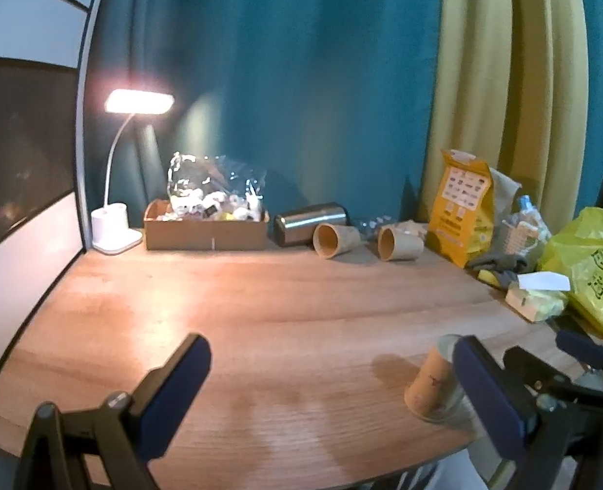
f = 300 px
For this image, determine the depth of the surface at (x=306, y=228). Answer in mm. Roughly is fine. -> ~642 mm
How much farther off is the surface at (x=280, y=406) than the surface at (x=496, y=409)? Answer in mm. Roughly is fine. -> ~212 mm
How much extra depth does the surface at (x=441, y=106) have over the surface at (x=423, y=429)? Answer in mm. Roughly is fine. -> ~423 mm
In three-dimensional space, how far apart are the surface at (x=314, y=452) and the surface at (x=441, y=106)? Answer in mm. Roughly is fine. -> ~806 mm
What's the depth to the surface at (x=314, y=452)? Answer in mm. Roughly is fine. -> ~229 mm
How far apart are the surface at (x=306, y=228) and the surface at (x=86, y=379) in real space, point to point? Answer in mm. Roughly is fine. -> ~504 mm
Please tell me the depth of the surface at (x=86, y=379) as seen from the camera. Answer in mm. Roughly is fine. -> ~254 mm
